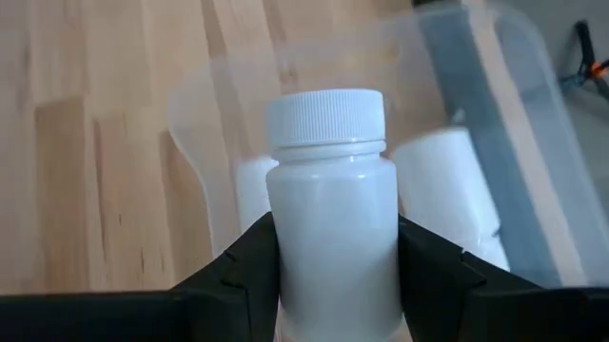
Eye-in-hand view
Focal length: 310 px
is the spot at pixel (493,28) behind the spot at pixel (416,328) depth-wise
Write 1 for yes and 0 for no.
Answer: 1
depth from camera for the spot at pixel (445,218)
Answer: 0.135 m
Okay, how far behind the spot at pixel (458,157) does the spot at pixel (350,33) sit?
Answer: 0.066 m
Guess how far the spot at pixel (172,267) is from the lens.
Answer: 0.186 m
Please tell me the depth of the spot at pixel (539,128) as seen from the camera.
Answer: 0.165 m
